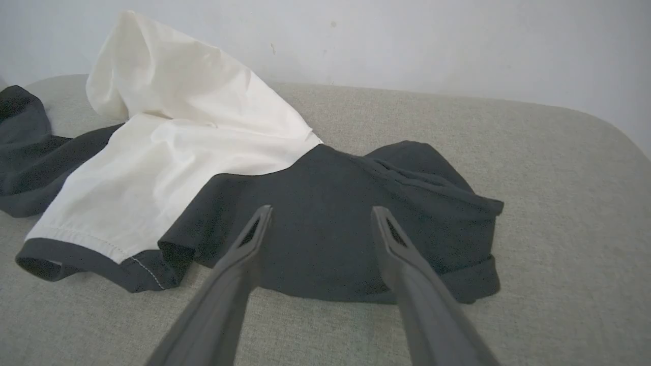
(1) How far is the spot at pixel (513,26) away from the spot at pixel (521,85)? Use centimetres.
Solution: It comes to 11 cm.
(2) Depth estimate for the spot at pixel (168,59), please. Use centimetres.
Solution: The camera is 25 cm from the spot at pixel (168,59).
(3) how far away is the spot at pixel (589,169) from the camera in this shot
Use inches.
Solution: 10 in, roughly.
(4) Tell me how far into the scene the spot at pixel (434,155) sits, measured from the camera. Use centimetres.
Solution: The camera is 24 cm from the spot at pixel (434,155).
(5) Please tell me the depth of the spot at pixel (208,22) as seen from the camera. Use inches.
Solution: The depth is 19 in.
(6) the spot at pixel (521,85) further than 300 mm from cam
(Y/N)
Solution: Y
